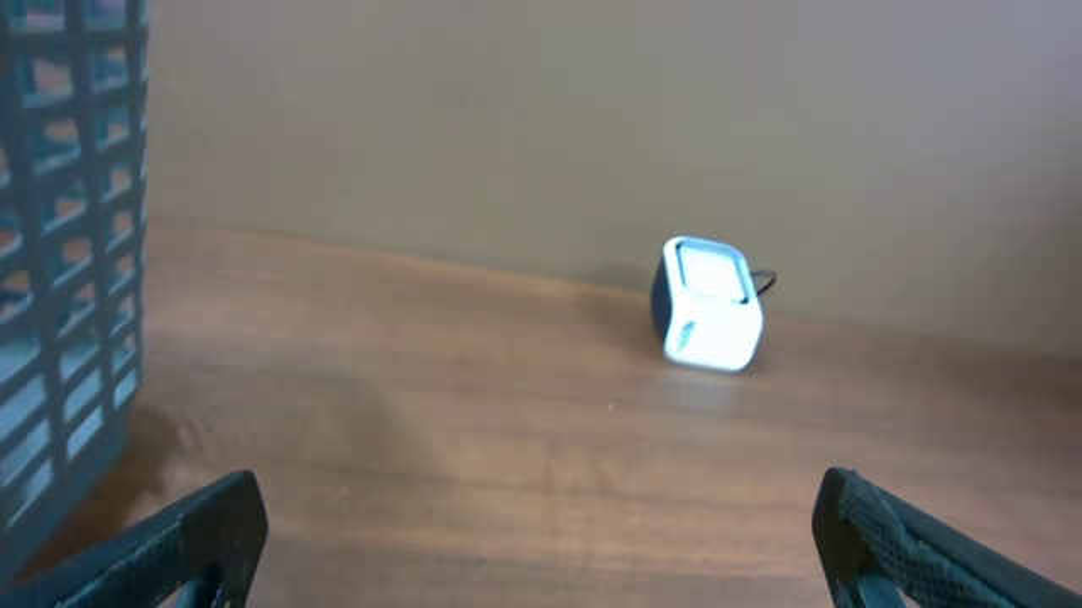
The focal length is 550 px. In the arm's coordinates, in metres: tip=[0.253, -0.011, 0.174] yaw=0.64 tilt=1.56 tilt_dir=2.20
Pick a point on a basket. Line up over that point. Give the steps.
Basket: at (73, 41)
Where the gripper would land: below the image
Offset right in the image ~ -0.183 m
Offset up in the image ~ 0.153 m
Image right, in the arm's axes = (cos(yaw), sin(yaw)) = (cos(0.64), sin(0.64)) = (0.802, 0.597)
Image up, in the arm's axes = (-sin(yaw), cos(yaw)) = (-0.597, 0.802)
Move = offset right * image right + offset up * image up = -0.183 * (0.802, 0.597) + 0.153 * (-0.597, 0.802) = (-0.238, 0.013) m
Goal = tip + move = (0.253, -0.011) + (-0.238, 0.013) = (0.015, 0.002) m
Distance to move = sqrt((-0.238)**2 + 0.013**2) = 0.238 m
Lined up to begin with (within 0.02 m)? 0.238 >= 0.02, so no
